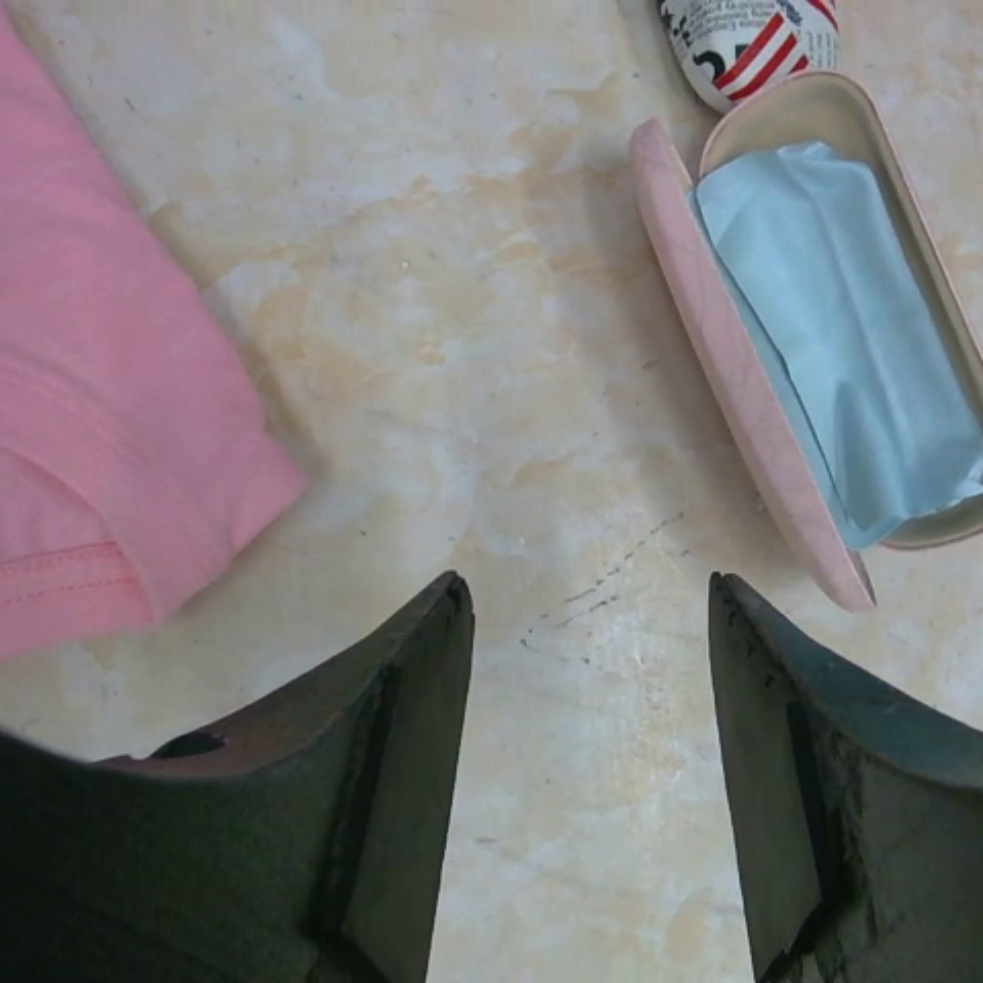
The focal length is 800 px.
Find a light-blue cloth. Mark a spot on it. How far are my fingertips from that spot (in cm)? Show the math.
Where the fingertips would meet: pixel (590, 596), depth ≈ 14.9 cm
Light-blue cloth: pixel (795, 220), depth ≈ 26.7 cm
Forward = object depth − fingertip depth = 26.7 − 14.9 = 11.8 cm
Right of the fingertips ≈ 6.9 cm
Down from the fingertips ≈ -11.1 cm
Straight-line distance = √(forward² + right² + down²) = √(11.8² + 6.9² + (-11.1)²) = 17.6 cm
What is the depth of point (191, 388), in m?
0.20
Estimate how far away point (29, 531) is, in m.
0.19
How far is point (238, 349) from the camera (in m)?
0.22
